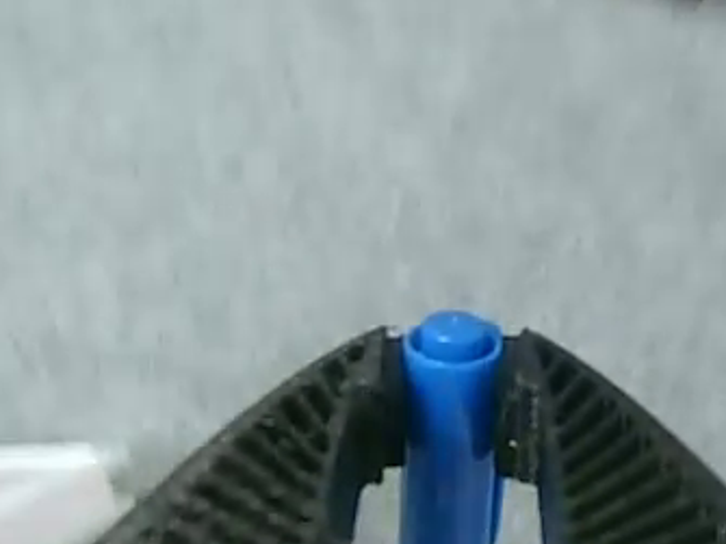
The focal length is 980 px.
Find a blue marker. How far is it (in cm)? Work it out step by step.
Position in the image: (449, 508)
Edges: (402, 526), (495, 528)
Span in the image = √((495 − 402)² + (528 − 526)²) = 93 px
Physical span ≈ 1.4 cm
Distance = focal length × physical span ÷ span in the image = 980 × 1.4 ÷ 93 = 14.8 cm
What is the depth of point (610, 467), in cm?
10.5
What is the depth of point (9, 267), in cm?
35.8
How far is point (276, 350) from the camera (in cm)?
35.1
